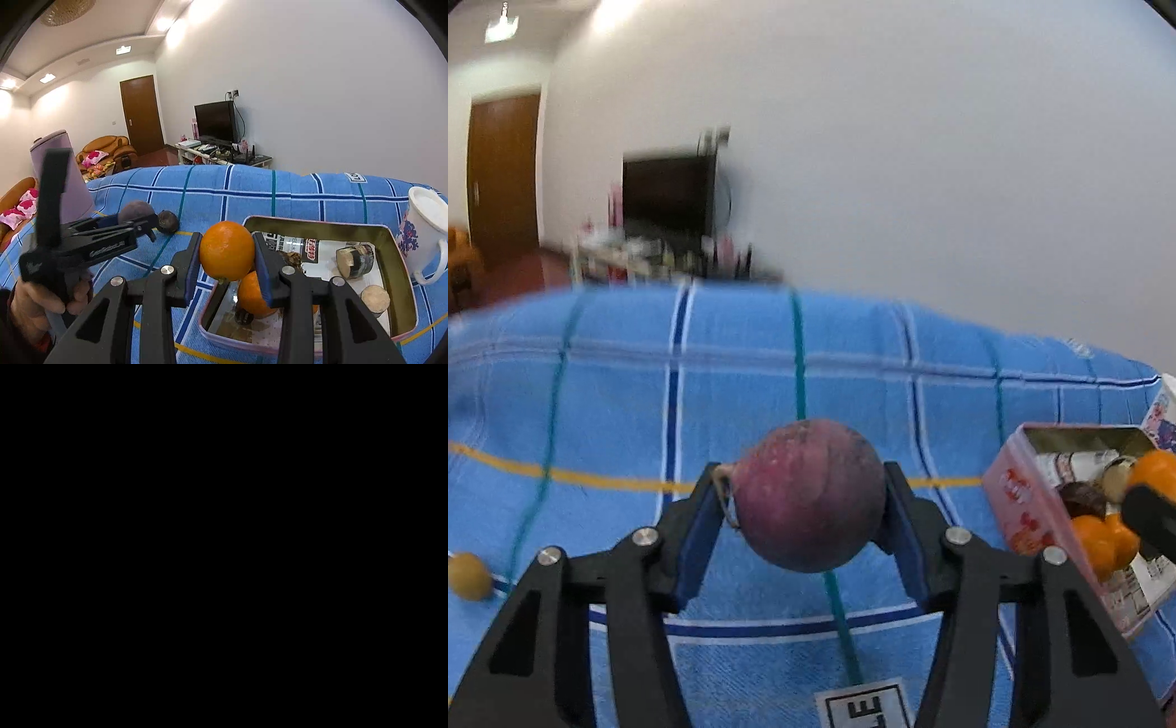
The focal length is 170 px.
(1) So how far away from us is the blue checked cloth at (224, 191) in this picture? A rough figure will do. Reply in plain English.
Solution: Approximately 29 centimetres.
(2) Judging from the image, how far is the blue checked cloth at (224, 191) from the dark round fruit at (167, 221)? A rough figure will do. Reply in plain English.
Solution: Best guess: 11 centimetres.
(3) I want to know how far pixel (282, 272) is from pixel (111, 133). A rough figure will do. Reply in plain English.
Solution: approx 459 centimetres
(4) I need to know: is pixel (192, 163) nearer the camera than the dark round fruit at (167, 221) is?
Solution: No
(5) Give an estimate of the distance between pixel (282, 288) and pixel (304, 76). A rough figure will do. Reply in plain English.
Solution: My estimate is 134 centimetres.
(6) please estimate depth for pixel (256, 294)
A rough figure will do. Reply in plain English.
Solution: 13 centimetres from the camera.
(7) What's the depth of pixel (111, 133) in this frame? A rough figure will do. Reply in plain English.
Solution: Somewhere near 336 centimetres.
